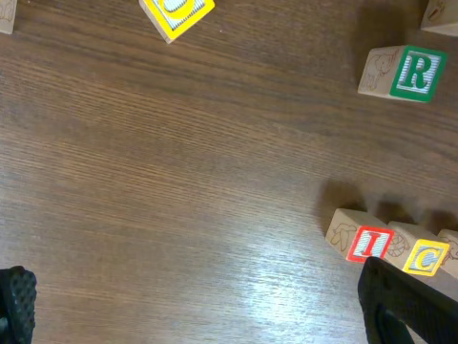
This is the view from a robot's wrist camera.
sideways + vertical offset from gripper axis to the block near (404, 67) 13.2 cm right, then 4.7 cm up.
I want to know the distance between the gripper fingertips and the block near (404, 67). 18.9 cm.
